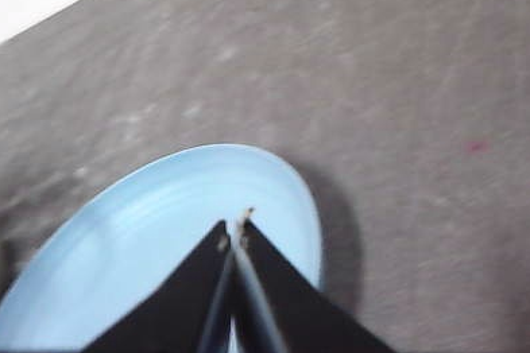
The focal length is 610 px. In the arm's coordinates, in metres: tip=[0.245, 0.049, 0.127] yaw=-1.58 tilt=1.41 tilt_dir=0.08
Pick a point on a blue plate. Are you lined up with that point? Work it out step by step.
Blue plate: at (143, 255)
Going straight down, the gripper lands: below the picture
Offset right in the picture ≈ -0.119 m
Offset up in the picture ≈ 0.152 m
Picture right, in the arm's axes = (cos(yaw), sin(yaw)) = (cos(-1.58), sin(-1.58)) = (-0.009, -1.000)
Picture up, in the arm's axes = (-sin(yaw), cos(yaw)) = (1.000, -0.009)
Move = offset right × picture right + offset up × picture up = -0.119 × (-0.009, -1.000) + 0.152 × (1.000, -0.009) = (0.153, 0.118) m
Target = tip + move = (0.245, 0.049) + (0.153, 0.118) = (0.398, 0.167) m
Distance to move = √(0.153² + 0.118²) = 0.193 m
Lined up (within 0.02 m)? 0.193 ≥ 0.02, so no
